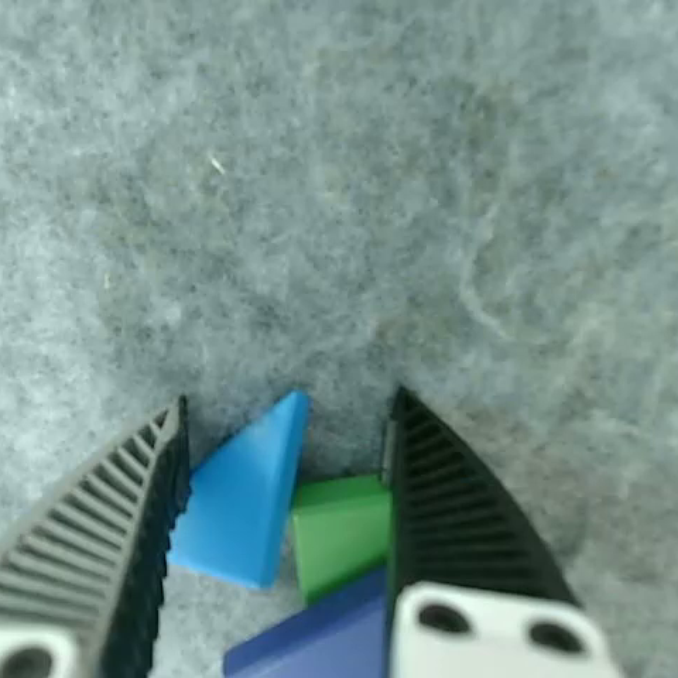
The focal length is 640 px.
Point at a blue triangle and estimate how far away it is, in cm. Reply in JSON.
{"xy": [226, 537], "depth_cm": 11.7}
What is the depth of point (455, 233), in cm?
10.6
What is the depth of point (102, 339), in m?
0.11
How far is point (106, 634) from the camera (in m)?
0.07
